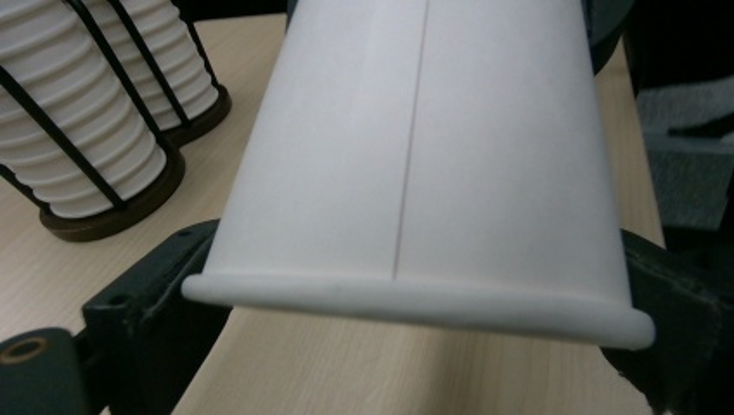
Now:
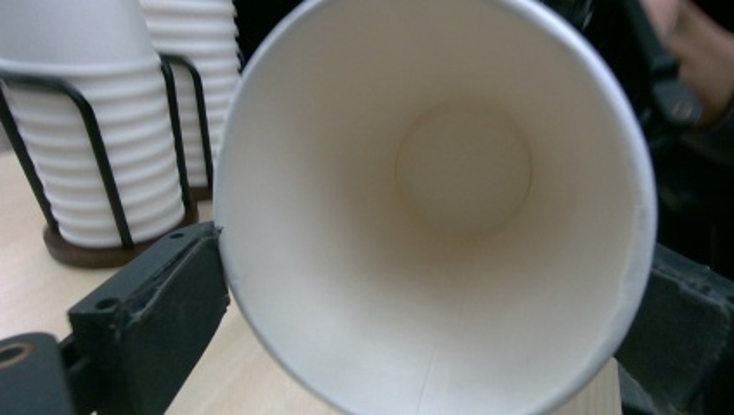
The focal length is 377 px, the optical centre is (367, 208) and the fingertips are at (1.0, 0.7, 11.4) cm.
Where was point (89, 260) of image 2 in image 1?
[90, 230]
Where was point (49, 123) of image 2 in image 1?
out of view
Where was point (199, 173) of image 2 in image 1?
[168, 115]
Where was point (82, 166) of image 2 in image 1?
[32, 138]
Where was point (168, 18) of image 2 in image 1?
out of view
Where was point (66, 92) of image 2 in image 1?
out of view
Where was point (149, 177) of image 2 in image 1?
[109, 130]
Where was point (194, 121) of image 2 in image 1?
[138, 59]
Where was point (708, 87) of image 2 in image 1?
out of view
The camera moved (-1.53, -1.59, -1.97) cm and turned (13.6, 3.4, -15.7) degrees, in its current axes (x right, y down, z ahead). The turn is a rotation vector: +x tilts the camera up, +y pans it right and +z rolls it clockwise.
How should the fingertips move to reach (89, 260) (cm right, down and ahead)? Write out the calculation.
Match in image 1: (90, 230)
Lens distortion: small
With the camera's turn undone = (90, 230) rotated by (-13.6, -3.4, 15.7) degrees = (41, 239)
Disparity in x = 41 - 89 = -48 px
Pixels from centre = 41 - 367 = -326 px
Depth = (focal length × move right - pixels from centre × move ahead) / disparity = (377 × (-1.53) - (-326) × (-1.97)) / (-48) = (-576.81 - 642.22) / (-48) = -1219.03 / (-48) = 25.4 cm
Right of the camera ≈ -19.0 cm
Down from the camera ≈ 3.5 cm
Offset = (right, down, depth) - fingertips = (-19.0, 3.5, 25.4) - (1.0, 0.7, 11.4) = (-20.0, 2.8, 14.0) cm
Between the fingers? no
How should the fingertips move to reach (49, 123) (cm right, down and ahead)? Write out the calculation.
Match in image 1: out of view, so can't triangulate
Depth by eye ≈ 21.3 cm
Right of the camera ≈ -18.2 cm
Down from the camera ≈ -4.9 cm
Offset = (right, down, depth) - fingertips = (-18.2, -4.9, 21.3) - (1.0, 0.7, 11.4) = (-19.2, -5.6, 9.9) cm
Between the fingers? no
